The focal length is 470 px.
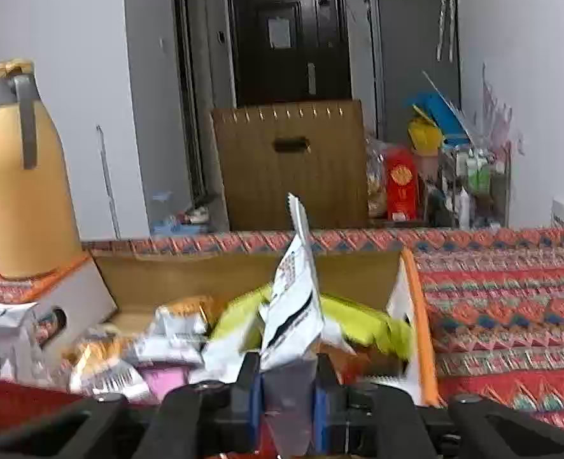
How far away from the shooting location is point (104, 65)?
267.2 centimetres

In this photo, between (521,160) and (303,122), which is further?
(521,160)

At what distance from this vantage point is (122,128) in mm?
2786

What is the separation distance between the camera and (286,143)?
122.7cm

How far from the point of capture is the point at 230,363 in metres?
0.332

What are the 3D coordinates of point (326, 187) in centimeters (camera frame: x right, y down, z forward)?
(11.4, -11.0, 122.2)

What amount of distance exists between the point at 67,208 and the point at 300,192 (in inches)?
26.61

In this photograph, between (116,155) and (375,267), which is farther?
(116,155)

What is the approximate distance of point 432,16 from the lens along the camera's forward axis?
8.927 feet

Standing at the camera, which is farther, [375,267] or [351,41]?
[351,41]

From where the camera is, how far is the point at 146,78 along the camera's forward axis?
2920 millimetres

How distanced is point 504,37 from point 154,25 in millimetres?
2282

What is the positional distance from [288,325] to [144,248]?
592mm

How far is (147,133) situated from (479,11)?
7.006ft

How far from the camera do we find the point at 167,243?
0.700m

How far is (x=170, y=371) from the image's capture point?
13.46 inches

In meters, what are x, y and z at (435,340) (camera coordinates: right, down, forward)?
(0.135, 0.097, 0.396)

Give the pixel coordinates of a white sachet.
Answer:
(295, 301)
